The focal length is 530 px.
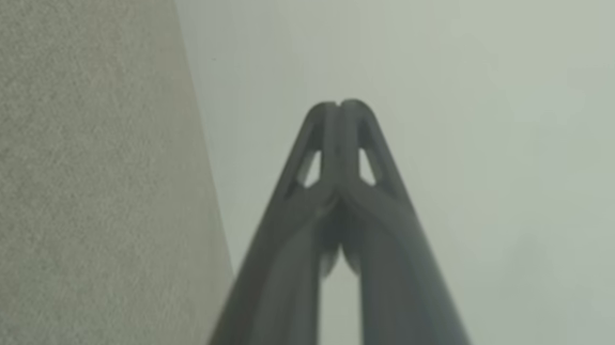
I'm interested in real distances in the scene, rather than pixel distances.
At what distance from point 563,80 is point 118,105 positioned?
529 millimetres

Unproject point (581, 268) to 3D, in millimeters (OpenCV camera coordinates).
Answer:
(417, 149, 792)

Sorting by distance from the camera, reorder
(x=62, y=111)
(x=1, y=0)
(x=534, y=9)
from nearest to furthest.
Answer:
1. (x=1, y=0)
2. (x=62, y=111)
3. (x=534, y=9)

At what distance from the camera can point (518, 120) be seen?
2.121ft

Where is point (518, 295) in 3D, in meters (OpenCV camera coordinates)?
(0.336, 0.197, 0.849)

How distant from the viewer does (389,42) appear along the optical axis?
2.062 feet

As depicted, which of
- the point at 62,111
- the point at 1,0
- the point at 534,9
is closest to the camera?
the point at 1,0

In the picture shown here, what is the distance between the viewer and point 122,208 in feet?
1.005

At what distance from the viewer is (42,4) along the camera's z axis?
220 mm

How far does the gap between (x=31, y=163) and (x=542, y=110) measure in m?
0.587

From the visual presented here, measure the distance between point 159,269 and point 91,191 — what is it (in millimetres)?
111

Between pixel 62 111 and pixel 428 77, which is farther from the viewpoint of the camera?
pixel 428 77

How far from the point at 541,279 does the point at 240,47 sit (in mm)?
582

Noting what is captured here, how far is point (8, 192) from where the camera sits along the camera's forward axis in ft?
0.690

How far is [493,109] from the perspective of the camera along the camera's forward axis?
2.127ft

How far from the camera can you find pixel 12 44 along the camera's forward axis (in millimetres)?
203

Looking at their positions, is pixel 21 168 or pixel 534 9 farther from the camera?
pixel 534 9

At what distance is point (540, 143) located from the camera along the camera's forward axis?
669 mm

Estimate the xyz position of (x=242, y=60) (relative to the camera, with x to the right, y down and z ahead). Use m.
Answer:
(-0.087, -0.148, 0.687)

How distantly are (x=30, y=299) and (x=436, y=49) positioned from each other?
50.7 centimetres

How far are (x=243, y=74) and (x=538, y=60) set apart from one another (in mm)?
381

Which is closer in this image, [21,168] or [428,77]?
[21,168]

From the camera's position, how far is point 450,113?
0.665 meters
